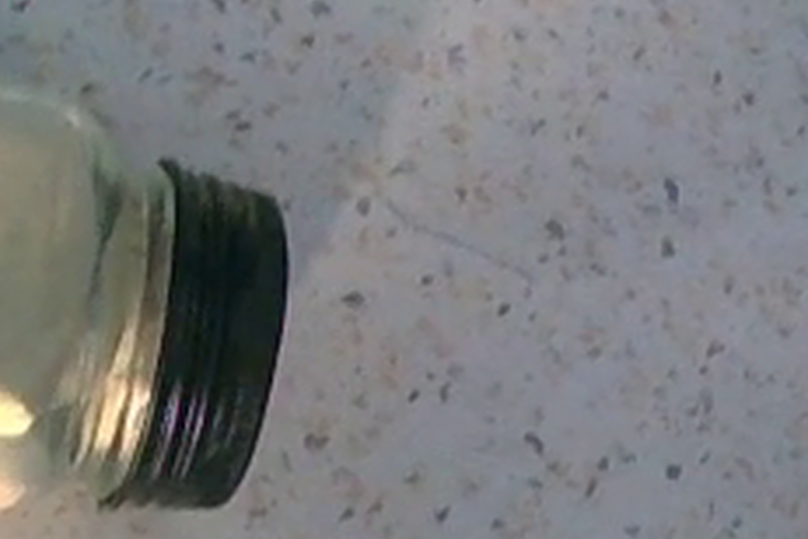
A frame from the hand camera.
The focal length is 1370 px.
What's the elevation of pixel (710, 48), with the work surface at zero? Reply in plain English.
Its height is 0.0 inches.
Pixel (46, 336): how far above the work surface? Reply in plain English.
Its height is 1.7 inches.
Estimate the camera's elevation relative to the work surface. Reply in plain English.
The camera is at 7.3 inches.
